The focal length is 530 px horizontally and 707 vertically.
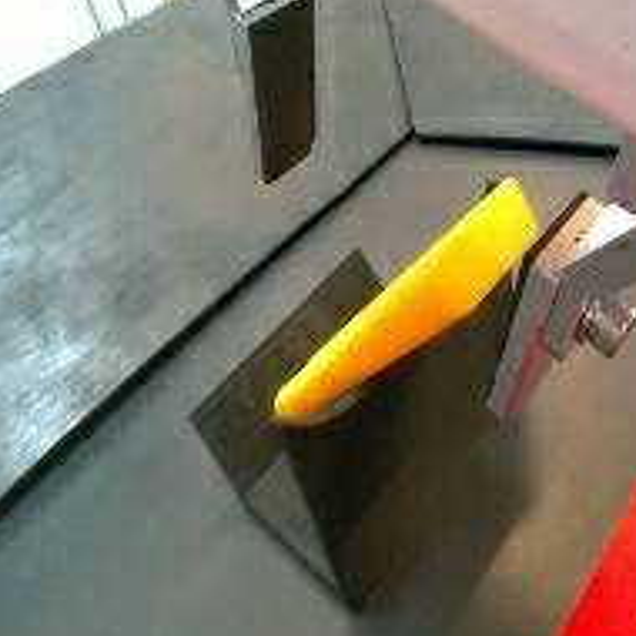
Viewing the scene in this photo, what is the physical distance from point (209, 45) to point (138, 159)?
0.10 metres

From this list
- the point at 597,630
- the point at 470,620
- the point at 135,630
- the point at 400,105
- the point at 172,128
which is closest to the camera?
the point at 597,630

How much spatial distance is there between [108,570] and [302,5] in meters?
0.22

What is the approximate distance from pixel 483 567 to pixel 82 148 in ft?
1.19

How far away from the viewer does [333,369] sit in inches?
7.13

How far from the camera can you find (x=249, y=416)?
0.858 feet

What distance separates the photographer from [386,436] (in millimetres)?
189

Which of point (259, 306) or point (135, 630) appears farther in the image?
point (259, 306)

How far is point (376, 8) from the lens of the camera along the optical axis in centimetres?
52.6

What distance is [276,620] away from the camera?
20.7 centimetres

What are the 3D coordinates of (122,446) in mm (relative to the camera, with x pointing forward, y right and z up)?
(331, -122, -61)

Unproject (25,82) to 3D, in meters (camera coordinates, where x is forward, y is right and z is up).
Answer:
(0.415, -0.220, 0.133)

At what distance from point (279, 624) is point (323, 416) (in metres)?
0.08

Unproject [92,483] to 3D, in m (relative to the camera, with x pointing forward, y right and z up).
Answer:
(0.316, -0.134, -0.074)

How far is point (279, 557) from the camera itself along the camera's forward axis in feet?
0.74

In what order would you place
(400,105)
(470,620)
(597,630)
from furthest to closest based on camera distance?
(400,105), (470,620), (597,630)

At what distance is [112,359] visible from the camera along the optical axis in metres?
0.36

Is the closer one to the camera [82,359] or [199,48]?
[82,359]

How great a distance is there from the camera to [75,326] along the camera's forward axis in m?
0.37

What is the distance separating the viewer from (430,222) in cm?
37.8

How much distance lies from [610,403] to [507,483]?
0.05 meters

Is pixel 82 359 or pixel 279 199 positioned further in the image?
pixel 279 199

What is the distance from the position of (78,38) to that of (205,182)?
8.16 inches
